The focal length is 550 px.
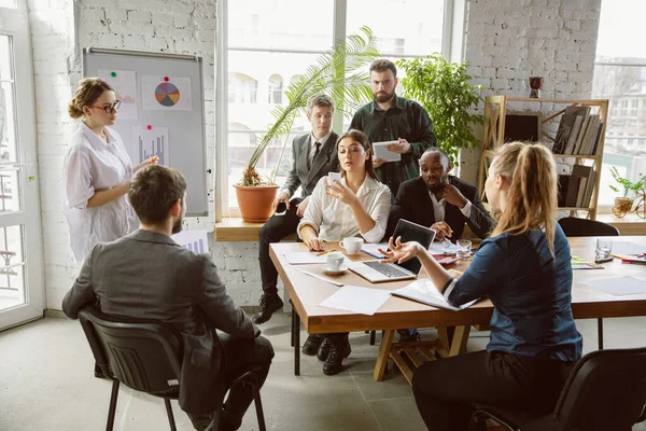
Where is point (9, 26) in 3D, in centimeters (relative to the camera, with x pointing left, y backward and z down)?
(198, -347, -119)

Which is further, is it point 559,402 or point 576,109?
point 576,109

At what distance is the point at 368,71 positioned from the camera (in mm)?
4328

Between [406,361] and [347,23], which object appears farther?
[347,23]

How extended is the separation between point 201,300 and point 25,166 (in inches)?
99.3

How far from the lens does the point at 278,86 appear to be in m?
4.34

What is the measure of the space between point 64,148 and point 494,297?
3060 mm

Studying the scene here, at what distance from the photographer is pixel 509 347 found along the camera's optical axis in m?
1.86

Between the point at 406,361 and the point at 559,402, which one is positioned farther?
the point at 406,361

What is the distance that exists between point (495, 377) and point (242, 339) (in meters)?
0.94

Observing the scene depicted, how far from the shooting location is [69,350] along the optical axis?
3.37 metres

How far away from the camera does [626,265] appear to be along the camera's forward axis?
2688mm

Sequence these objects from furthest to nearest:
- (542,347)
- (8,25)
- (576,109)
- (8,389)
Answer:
(576,109), (8,25), (8,389), (542,347)

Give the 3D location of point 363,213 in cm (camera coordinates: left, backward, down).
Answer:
(-21, -292, -1)

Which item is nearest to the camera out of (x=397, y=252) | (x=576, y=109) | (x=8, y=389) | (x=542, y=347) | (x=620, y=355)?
(x=620, y=355)

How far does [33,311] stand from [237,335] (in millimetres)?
2503

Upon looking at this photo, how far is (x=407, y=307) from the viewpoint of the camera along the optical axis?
199cm

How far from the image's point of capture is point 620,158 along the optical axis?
4.99 metres

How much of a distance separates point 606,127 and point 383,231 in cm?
279

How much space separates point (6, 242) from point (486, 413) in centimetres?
326

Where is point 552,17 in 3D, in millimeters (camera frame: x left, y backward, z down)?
(-1850, -4434, -1590)

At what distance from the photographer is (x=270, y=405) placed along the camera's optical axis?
109 inches

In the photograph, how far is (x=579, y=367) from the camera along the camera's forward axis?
1.54 m
